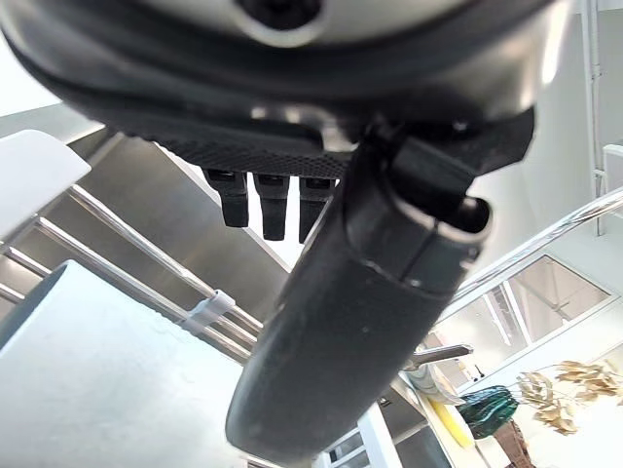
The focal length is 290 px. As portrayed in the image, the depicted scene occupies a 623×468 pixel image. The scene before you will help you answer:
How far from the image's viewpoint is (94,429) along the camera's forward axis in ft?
0.416

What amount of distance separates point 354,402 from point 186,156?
73mm

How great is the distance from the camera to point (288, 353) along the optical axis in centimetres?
6.5

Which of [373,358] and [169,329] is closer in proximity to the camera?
[373,358]

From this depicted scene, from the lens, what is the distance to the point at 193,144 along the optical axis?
6.8 centimetres

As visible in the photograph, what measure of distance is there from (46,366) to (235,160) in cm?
12.5

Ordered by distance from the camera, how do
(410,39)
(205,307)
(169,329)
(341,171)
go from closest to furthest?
(410,39) → (341,171) → (169,329) → (205,307)

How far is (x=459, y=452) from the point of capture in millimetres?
623

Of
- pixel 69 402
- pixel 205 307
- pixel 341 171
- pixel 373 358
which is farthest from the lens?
pixel 205 307

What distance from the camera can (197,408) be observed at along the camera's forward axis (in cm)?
16.8

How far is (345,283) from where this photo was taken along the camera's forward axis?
5.8cm

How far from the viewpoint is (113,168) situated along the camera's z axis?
0.310 m

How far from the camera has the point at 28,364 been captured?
0.384 feet

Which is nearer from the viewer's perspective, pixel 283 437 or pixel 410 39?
pixel 410 39

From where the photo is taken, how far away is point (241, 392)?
0.074 m

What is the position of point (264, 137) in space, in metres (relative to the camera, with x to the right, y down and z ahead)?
(-0.012, -0.020, 0.056)

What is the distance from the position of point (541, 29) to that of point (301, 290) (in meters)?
0.058

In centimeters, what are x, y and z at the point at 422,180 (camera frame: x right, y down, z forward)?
(1.8, -1.2, 5.5)

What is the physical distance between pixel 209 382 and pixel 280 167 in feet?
0.519

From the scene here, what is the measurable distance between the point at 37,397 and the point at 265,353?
115 mm

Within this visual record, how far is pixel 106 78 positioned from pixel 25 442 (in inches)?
5.49

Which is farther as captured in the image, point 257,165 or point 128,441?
point 128,441

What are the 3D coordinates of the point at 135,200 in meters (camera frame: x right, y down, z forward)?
(-0.212, -0.051, 0.332)
